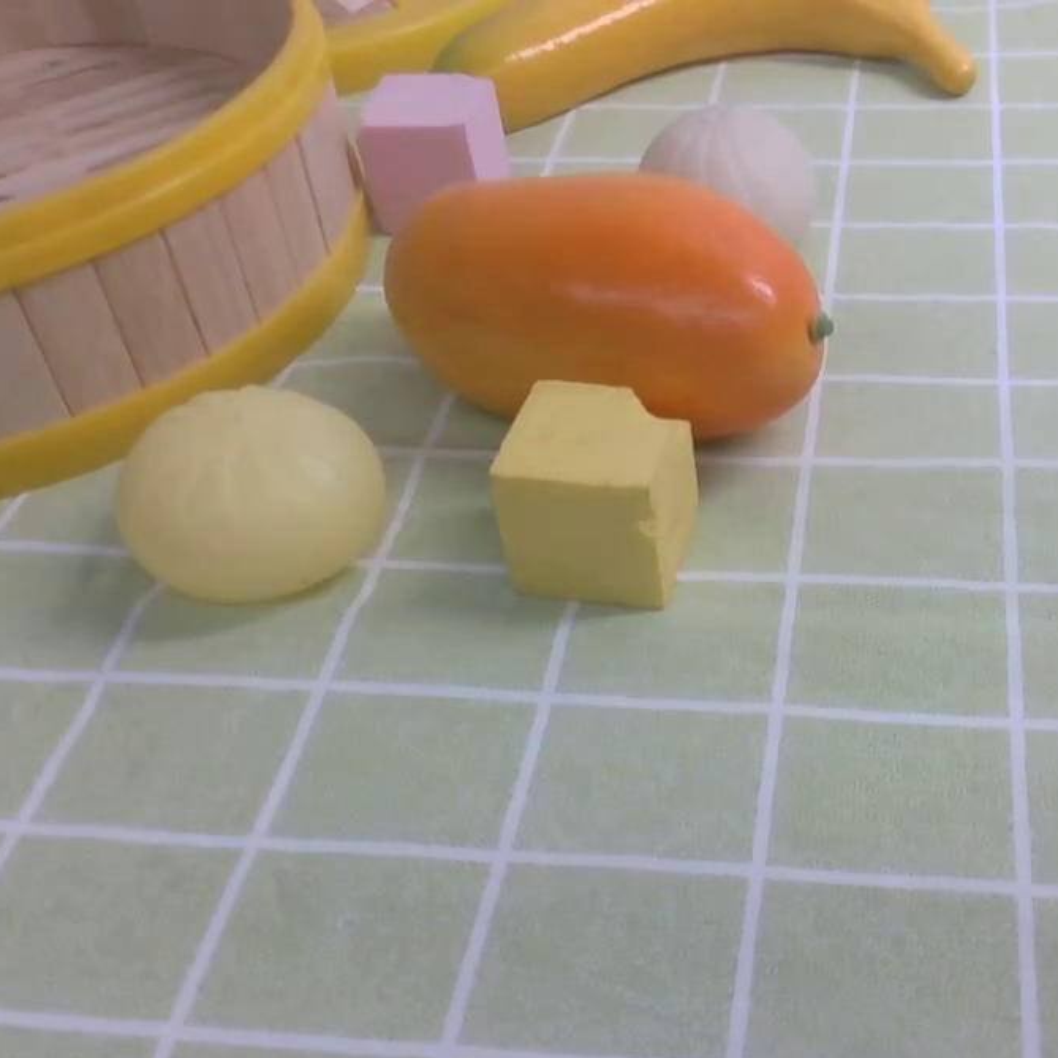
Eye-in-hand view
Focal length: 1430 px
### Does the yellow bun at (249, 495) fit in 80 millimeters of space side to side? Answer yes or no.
yes

